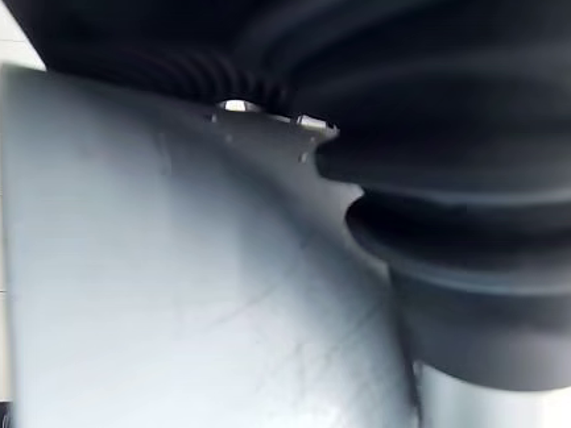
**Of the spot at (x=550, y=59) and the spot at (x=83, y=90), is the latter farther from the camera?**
yes

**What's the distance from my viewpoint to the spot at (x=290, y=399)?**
2.8 in

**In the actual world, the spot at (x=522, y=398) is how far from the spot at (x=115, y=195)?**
2.9 in

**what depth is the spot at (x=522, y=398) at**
2.5 in

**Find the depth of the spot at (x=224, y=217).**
2.8 in

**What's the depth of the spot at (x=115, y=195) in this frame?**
2.6 in

